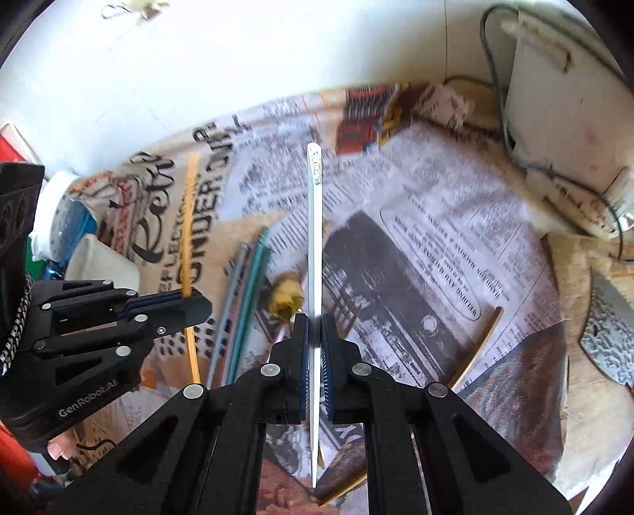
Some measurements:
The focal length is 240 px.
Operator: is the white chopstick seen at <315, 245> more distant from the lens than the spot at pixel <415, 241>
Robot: no
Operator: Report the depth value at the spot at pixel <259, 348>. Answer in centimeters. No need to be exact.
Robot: roughly 21 cm
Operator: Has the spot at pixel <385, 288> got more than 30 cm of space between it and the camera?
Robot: no
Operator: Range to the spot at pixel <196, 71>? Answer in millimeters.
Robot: roughly 231 mm
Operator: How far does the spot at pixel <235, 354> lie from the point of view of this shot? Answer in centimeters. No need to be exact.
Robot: roughly 21 cm
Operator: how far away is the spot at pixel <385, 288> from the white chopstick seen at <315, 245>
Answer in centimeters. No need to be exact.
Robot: roughly 11 cm
